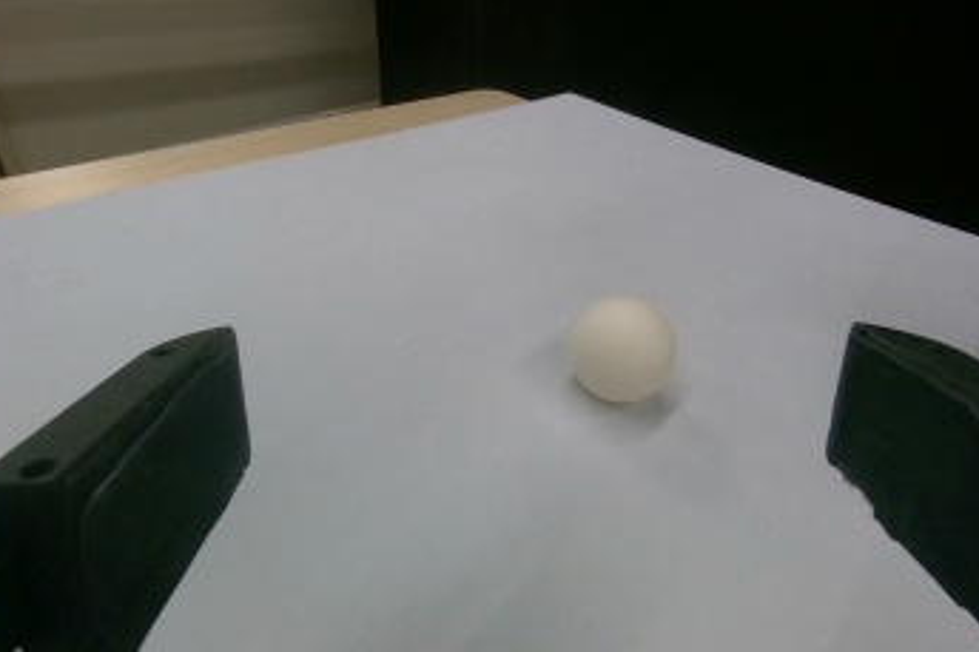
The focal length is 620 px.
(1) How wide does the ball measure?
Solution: 0.039 metres
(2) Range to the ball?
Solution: 0.219 metres
